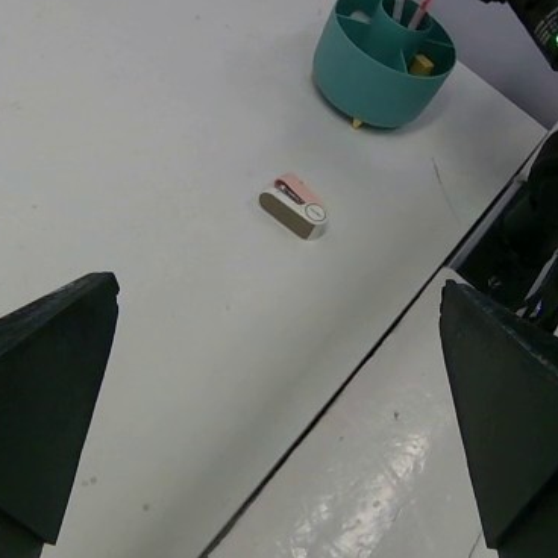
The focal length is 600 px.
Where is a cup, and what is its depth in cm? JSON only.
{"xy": [372, 85], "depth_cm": 62.1}
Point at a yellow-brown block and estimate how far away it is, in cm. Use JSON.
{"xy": [422, 62], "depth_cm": 66.0}
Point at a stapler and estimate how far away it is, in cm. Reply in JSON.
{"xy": [299, 205], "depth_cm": 55.1}
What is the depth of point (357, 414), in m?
0.473
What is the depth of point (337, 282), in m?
0.543
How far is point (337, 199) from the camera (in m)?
0.604
